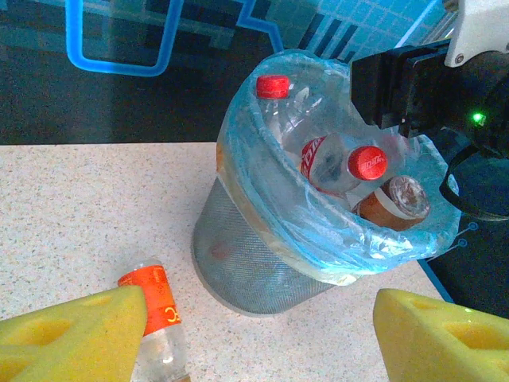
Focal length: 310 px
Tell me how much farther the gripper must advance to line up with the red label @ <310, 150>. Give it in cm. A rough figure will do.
27

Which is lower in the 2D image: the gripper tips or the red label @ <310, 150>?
the gripper tips

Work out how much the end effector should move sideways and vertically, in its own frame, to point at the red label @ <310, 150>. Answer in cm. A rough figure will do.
right: 6, then down: 5

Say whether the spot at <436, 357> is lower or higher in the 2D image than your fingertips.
lower

